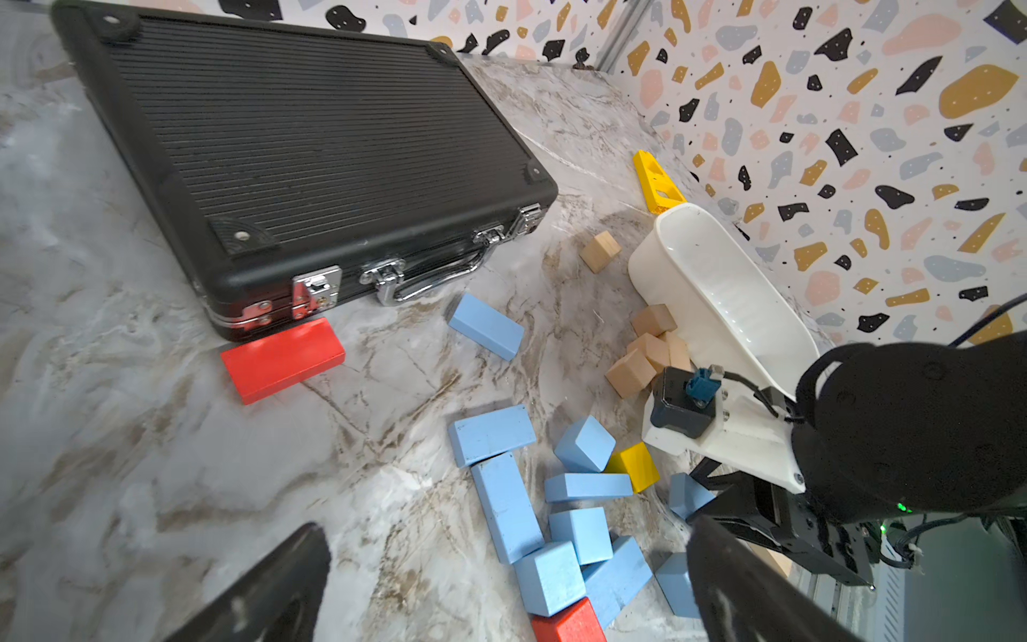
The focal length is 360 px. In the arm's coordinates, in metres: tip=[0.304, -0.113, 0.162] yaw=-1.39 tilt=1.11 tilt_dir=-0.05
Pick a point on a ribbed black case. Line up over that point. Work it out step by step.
Ribbed black case: at (315, 150)
Where the gripper would land: (396, 568)
Offset right in the picture ≈ -0.103 m
Offset up in the picture ≈ 0.218 m
Picture right, in the arm's axes = (cos(yaw), sin(yaw)) = (cos(-1.39), sin(-1.39)) = (0.180, -0.984)
Picture up, in the arm's axes = (-sin(yaw), cos(yaw)) = (0.984, 0.180)
Move = offset right · picture right + offset up · picture up = -0.103 · (0.180, -0.984) + 0.218 · (0.984, 0.180) = (0.196, 0.141) m
Target = tip + move = (0.304, -0.113) + (0.196, 0.141) = (0.500, 0.028) m
Distance to move = √(0.196² + 0.141²) = 0.241 m
Lined up already (within 0.02 m)? 0.241 ≥ 0.02, so no
